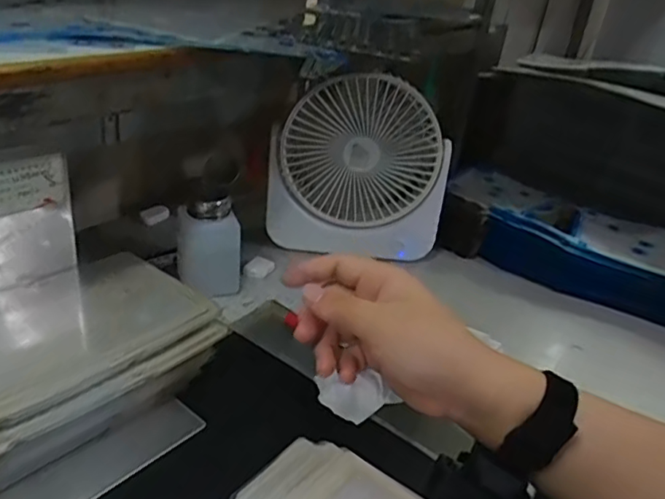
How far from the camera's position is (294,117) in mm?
595

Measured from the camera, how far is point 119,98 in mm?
349

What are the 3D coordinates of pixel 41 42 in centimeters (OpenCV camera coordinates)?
(-16.6, -11.8, 33.2)

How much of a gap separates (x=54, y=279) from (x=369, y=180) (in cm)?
32.4

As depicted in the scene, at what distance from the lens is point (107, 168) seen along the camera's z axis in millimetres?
713

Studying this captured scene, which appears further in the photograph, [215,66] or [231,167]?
[231,167]

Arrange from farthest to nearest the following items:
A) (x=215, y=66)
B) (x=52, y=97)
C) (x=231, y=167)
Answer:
1. (x=231, y=167)
2. (x=215, y=66)
3. (x=52, y=97)

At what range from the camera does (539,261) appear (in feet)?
2.196

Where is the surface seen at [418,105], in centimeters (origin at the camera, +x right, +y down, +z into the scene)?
(8.8, -14.7, 59.5)

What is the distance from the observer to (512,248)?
2.229 ft

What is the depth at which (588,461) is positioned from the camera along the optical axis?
0.345m

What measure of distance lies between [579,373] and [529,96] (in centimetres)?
40.9

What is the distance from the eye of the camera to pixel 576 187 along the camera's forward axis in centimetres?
75.8

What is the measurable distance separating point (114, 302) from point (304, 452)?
185 millimetres

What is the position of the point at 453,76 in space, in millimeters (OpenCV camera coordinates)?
(154, -220, 740)

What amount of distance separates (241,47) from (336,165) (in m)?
0.266

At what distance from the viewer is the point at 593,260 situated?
2.137ft

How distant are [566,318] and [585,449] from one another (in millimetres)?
309

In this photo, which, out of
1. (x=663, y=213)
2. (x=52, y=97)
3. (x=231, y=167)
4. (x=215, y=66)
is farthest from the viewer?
(x=663, y=213)

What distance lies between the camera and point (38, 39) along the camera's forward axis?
335mm

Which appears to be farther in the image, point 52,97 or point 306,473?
point 306,473

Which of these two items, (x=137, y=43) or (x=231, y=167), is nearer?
(x=137, y=43)

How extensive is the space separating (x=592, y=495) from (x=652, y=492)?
0.032m
